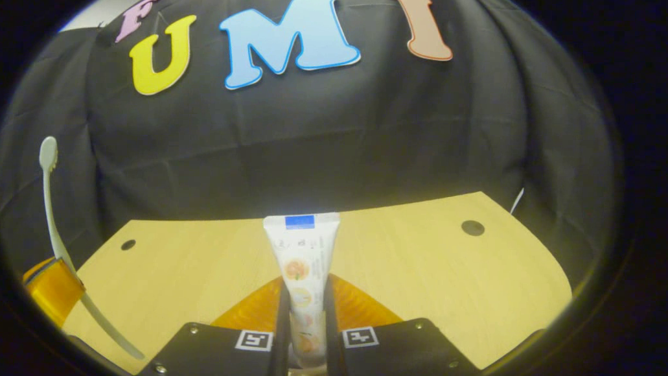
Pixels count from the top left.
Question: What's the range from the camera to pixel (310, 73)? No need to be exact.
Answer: Around 42cm

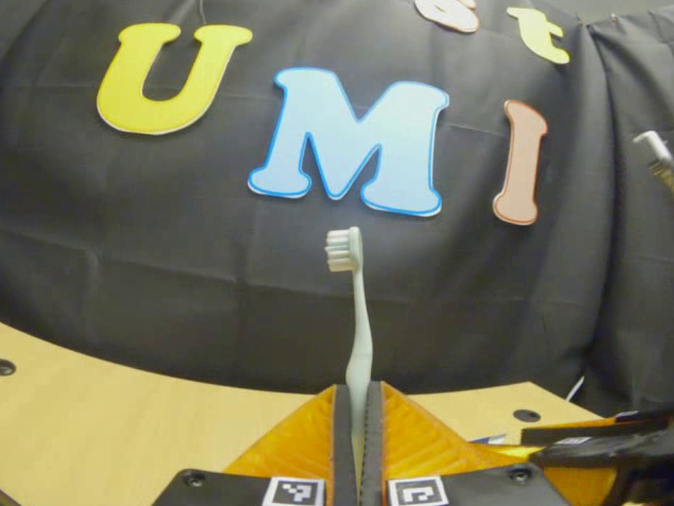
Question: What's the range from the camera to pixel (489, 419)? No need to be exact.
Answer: Around 55cm

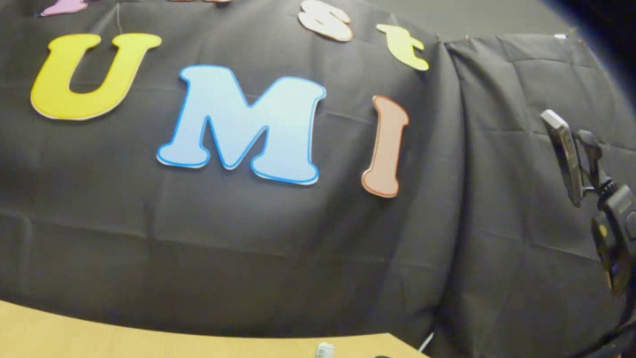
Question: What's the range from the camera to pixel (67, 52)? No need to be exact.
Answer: Around 51cm

